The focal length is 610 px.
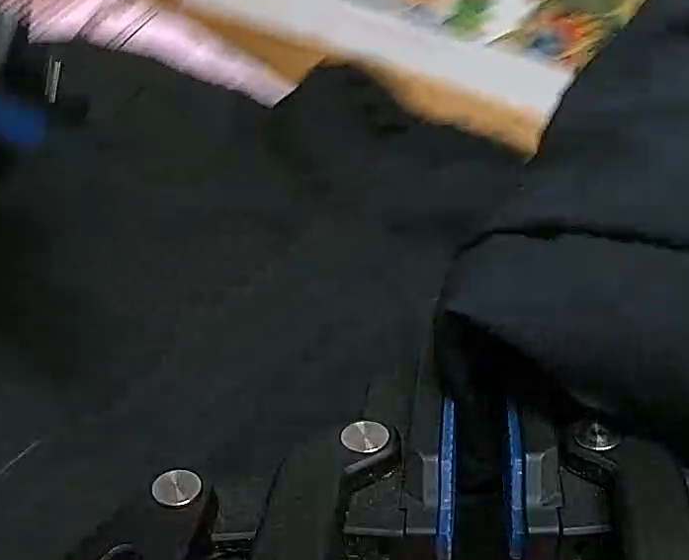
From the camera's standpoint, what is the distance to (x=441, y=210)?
1.503 feet

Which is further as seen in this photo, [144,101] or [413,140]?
[413,140]

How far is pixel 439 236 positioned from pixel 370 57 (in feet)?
2.119

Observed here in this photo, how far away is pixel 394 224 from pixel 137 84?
0.761 feet

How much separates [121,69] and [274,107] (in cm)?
13.3

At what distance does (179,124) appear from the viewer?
449 millimetres

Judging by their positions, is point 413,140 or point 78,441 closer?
point 78,441

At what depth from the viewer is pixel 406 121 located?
20.26 inches

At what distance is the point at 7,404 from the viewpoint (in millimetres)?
236

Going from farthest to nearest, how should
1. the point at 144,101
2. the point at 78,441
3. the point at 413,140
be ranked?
the point at 413,140
the point at 144,101
the point at 78,441

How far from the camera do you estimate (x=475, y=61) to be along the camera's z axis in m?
0.958

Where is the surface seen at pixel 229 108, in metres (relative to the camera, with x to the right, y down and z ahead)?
(-0.095, -0.134, 0.478)

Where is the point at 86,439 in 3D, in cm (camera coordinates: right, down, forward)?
(-11.2, 7.1, 24.1)

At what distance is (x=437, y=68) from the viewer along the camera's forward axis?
3.213 feet

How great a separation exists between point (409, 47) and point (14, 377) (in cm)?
88.7

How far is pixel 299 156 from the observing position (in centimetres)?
47.2

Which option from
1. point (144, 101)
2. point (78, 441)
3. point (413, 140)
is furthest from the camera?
point (413, 140)

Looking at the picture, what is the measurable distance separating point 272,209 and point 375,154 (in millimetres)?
96

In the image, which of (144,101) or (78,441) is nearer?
(78,441)

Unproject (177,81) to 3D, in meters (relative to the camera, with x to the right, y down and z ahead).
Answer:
(-0.140, -0.154, 0.469)

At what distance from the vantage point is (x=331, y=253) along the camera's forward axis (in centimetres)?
42.7

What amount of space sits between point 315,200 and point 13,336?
26.1 cm

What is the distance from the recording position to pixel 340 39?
1000mm
